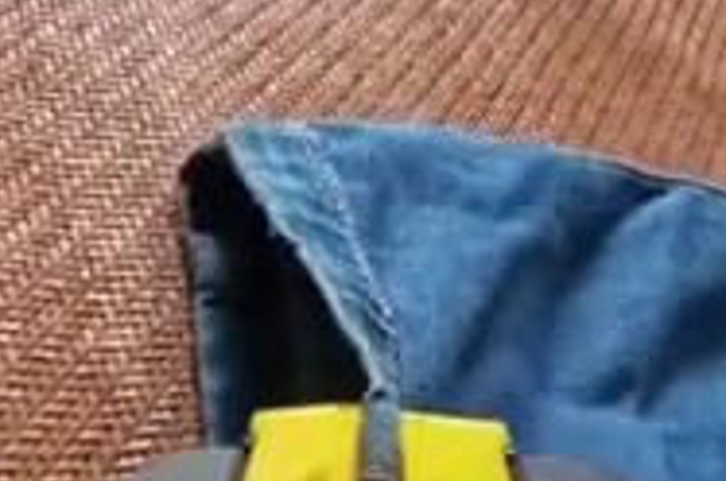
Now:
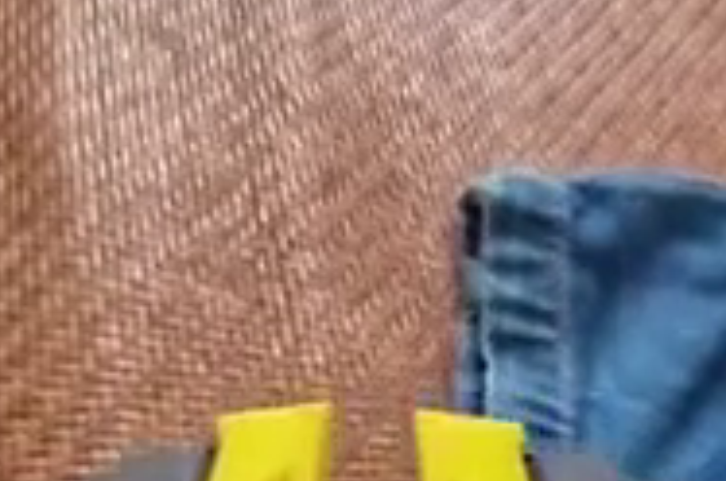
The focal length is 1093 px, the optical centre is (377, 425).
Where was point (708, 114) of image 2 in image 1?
[377, 40]
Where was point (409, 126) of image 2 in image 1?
[55, 24]
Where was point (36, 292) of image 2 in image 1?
out of view
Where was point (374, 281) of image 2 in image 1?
[1, 174]
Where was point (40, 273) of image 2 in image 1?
out of view
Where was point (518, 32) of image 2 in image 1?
out of view
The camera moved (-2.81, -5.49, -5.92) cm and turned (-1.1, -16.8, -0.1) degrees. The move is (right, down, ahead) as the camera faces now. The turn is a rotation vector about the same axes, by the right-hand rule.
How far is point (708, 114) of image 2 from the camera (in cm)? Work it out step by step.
Match in image 1: (377, 40)
Lens distortion: too large to triangulate
Depth ≈ 74.5 cm
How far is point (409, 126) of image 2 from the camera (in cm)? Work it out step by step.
Match in image 1: (55, 24)
Lens distortion: too large to triangulate
Depth ≈ 66.6 cm
